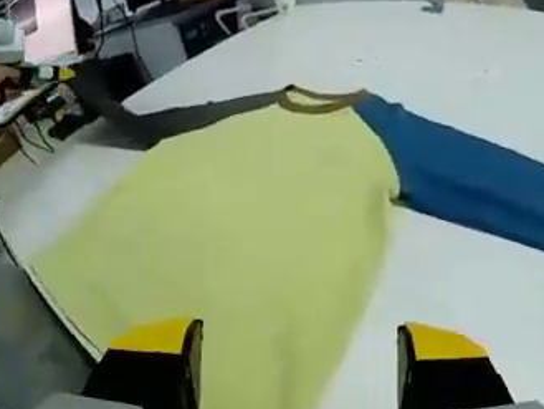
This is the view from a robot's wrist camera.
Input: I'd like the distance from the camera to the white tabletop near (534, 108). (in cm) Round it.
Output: 36 centimetres
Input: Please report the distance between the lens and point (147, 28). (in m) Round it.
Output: 2.17 metres
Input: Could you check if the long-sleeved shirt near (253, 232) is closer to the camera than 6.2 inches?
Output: no
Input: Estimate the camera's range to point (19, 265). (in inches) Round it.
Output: 14 inches
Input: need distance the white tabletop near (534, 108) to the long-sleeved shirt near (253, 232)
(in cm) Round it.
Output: 40 centimetres
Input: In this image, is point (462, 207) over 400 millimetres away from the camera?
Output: no
